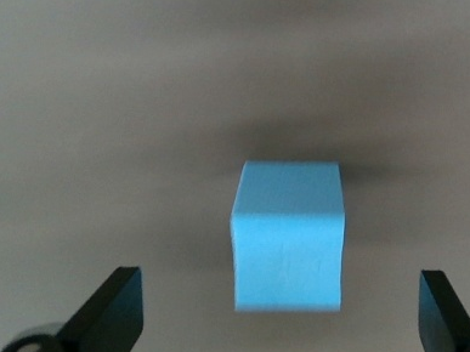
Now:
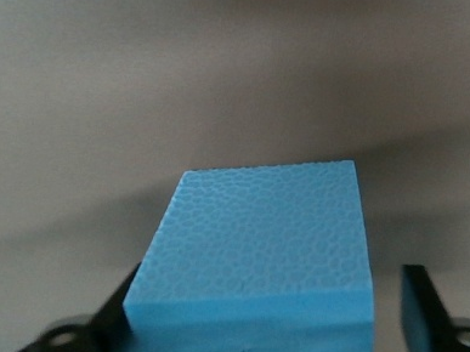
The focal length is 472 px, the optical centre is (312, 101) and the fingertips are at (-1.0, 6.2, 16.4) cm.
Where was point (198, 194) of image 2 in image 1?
[256, 174]
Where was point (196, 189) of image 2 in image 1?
[254, 172]
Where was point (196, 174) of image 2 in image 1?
[252, 164]
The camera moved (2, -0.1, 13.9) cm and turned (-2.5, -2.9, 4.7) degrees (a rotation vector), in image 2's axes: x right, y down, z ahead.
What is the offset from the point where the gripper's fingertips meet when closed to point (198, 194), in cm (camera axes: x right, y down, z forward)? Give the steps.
Same point in image 1: (256, 174)
Lens distortion: small
With the camera's turn undone = (256, 174) rotated by (2.5, 2.9, -4.7) degrees = (286, 156)
Shift in x = 286 − 198 = 88 px
Pixels from centre = 286 − 312 = -26 px
Depth = (focal length × move right − pixels from centre × move ahead) ÷ shift = (472 × 2 − (-26) × 13.9) ÷ 88 = (944 − (-361.4)) ÷ 88 = 1305.4 ÷ 88 = 14.8 cm
Right of the camera = (x − centre x) × depth ÷ focal length = (198 − 312) × 14.8 ÷ 472 = -3.6 cm
Down from the camera = (y − centre y) × depth ÷ focal length = (194 − 101) × 14.8 ÷ 472 = 2.9 cm
From the fingertips = (right, down, depth) − fingertips = (-3.6, 2.9, 14.8) − (-1.0, 6.2, 16.4) = (-2.6, -3.3, -1.6) cm
Would closing now pinch that exact spot? no
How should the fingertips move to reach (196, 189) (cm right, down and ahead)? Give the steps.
Same point in image 1: (254, 172)
Lens distortion: small
With the camera's turn undone = (254, 172) rotated by (2.5, 2.9, -4.7) degrees = (283, 154)
Shift in x = 283 − 196 = 87 px
Pixels from centre = 283 − 312 = -29 px
Depth = (focal length × move right − pixels from centre × move ahead) ÷ shift = (472 × 2 − (-29) × 13.9) ÷ 87 = (944 − (-403.1)) ÷ 87 = 1347.1 ÷ 87 = 15.5 cm
Right of the camera = (x − centre x) × depth ÷ focal length = (196 − 312) × 15.5 ÷ 472 = -3.8 cm
Down from the camera = (y − centre y) × depth ÷ focal length = (189 − 101) × 15.5 ÷ 472 = 2.9 cm
From the fingertips = (right, down, depth) − fingertips = (-3.8, 2.9, 15.5) − (-1.0, 6.2, 16.4) = (-2.8, -3.3, -0.9) cm
Would closing now pinch that exact spot? no
